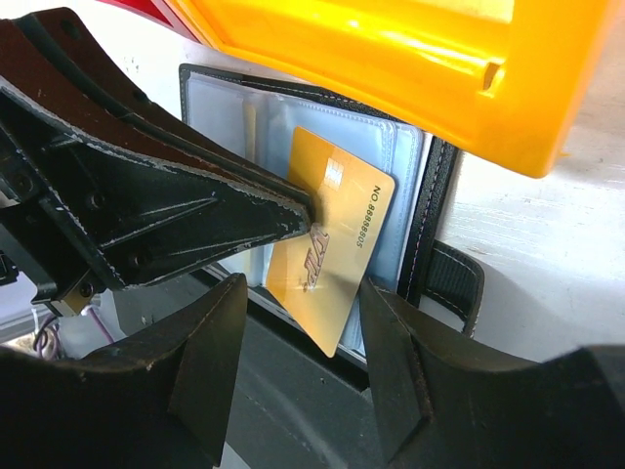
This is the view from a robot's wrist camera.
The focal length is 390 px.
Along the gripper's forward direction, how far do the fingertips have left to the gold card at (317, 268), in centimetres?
1.2 centimetres
